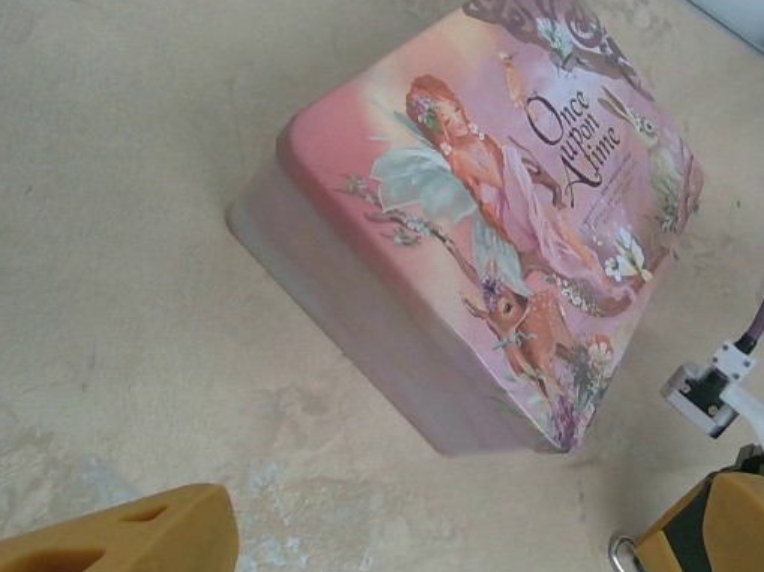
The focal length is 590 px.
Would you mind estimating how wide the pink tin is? Around 17.8 cm
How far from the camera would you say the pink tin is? Around 25.3 cm
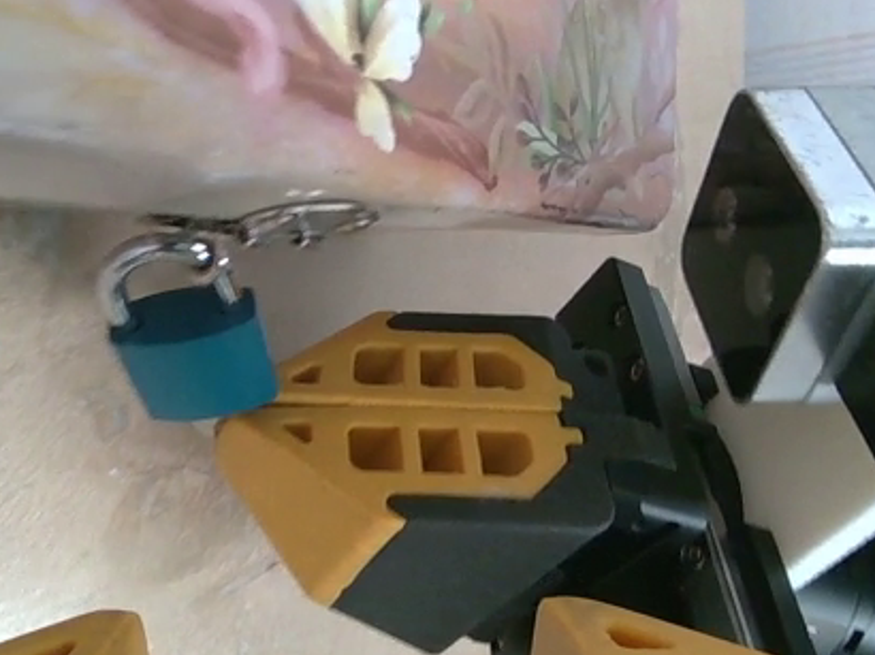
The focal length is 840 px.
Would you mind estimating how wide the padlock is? Around 2.4 cm
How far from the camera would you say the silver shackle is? Around 12.8 cm
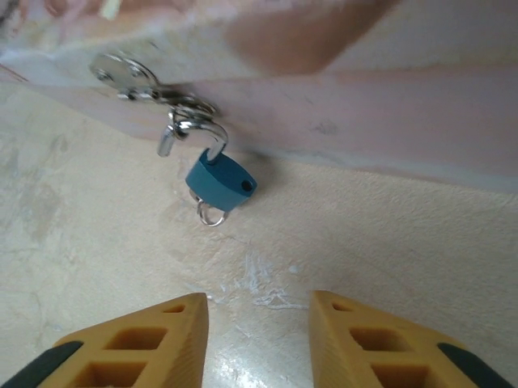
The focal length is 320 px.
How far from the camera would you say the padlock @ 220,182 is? Around 12.0 cm
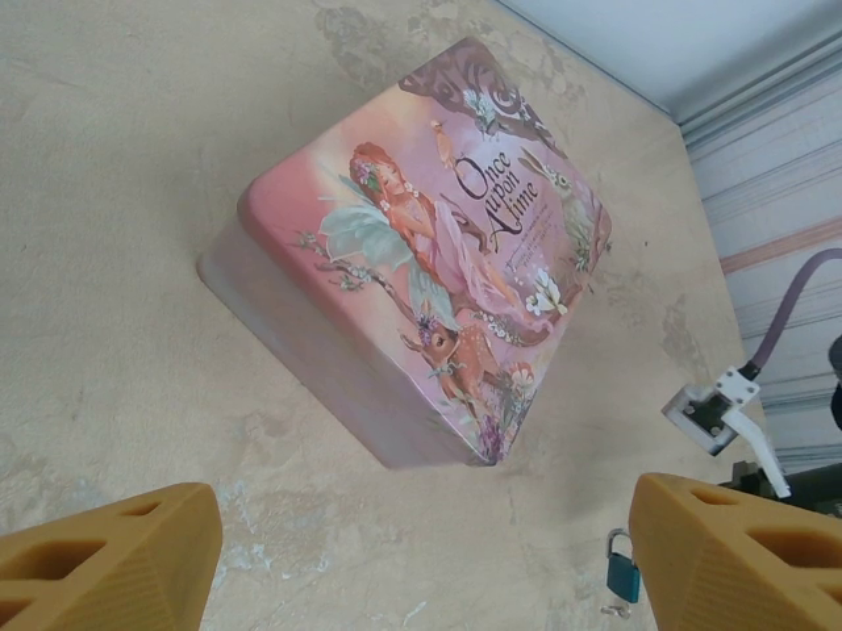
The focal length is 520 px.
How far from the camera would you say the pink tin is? Around 25.6 cm
